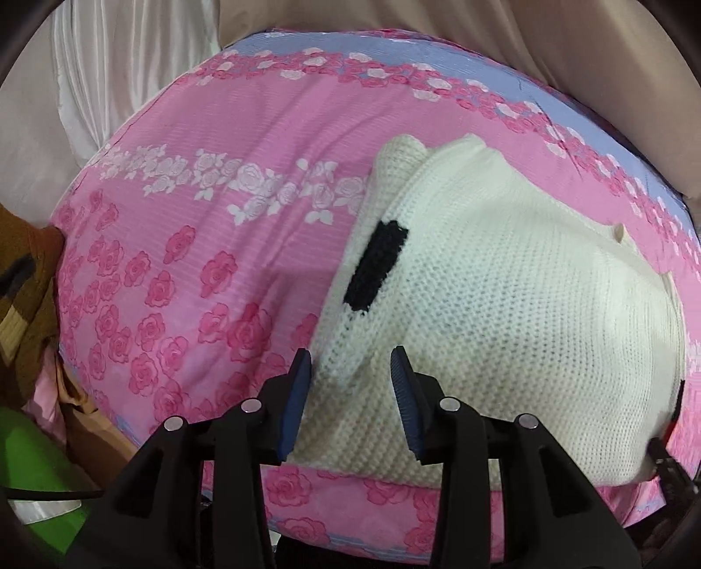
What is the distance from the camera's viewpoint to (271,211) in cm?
19.8

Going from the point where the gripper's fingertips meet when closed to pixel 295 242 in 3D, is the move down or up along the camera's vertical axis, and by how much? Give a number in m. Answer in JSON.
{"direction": "up", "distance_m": 0.066}

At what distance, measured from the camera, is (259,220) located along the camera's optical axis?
0.640 ft

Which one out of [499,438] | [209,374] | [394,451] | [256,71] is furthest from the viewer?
[256,71]

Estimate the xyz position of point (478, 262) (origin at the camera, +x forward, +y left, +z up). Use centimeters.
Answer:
(15.1, -7.8, 1.4)

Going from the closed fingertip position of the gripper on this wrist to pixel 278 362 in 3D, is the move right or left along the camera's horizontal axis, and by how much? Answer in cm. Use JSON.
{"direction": "left", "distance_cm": 4.3}

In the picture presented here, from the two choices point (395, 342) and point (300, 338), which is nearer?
point (395, 342)

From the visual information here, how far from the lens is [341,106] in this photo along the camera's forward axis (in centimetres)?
25.4

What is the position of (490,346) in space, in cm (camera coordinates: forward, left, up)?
(13.4, -7.8, -3.4)

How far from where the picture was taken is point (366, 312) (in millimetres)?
126

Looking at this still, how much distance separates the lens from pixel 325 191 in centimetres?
20.5

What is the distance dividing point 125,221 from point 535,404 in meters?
0.375

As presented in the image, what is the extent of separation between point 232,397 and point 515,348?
0.564 ft

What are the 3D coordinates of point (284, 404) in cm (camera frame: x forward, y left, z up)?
(7.8, 2.0, -3.7)

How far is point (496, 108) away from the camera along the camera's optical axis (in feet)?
0.908

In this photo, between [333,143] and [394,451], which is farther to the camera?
[333,143]

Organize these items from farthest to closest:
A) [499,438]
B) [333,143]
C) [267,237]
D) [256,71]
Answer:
1. [256,71]
2. [333,143]
3. [267,237]
4. [499,438]

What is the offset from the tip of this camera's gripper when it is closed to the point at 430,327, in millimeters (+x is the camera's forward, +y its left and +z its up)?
(10, -44, 13)

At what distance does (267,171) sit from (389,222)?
0.134 meters

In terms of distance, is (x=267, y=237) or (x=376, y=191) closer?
(x=376, y=191)

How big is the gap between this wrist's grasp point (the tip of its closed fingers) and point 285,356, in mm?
50

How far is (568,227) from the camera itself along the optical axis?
0.568ft

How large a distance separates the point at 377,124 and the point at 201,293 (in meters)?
0.227

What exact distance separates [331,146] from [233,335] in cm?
18.0

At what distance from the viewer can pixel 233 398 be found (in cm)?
14.9

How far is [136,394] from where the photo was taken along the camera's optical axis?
0.144 m

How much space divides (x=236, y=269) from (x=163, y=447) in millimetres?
143
